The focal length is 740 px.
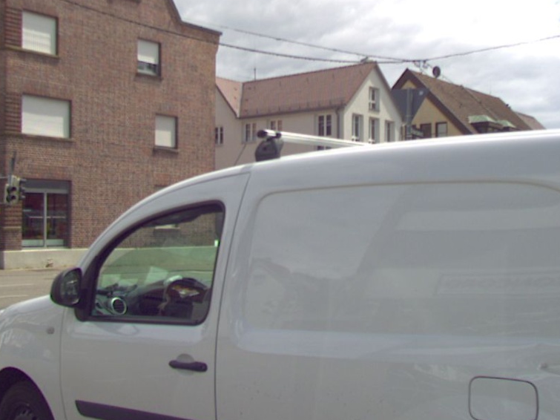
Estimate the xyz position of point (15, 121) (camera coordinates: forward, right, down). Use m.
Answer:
(25.45, -9.28, -3.02)

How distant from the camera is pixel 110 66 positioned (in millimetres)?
28762

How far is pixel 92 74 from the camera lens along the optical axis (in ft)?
92.1

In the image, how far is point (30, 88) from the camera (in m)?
25.9

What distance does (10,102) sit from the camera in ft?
83.0

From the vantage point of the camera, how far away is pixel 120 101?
29.1 metres

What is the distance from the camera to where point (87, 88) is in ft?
91.4

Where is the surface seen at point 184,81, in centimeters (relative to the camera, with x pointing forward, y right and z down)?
(3194, -418, -541)

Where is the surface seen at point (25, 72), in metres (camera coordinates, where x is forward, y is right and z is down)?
(25.79, -9.06, -4.75)

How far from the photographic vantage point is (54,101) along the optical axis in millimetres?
26882

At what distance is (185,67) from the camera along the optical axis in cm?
3197

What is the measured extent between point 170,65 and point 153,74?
2.76ft

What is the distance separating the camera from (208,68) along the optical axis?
109 feet

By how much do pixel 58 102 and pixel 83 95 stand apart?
3.44ft
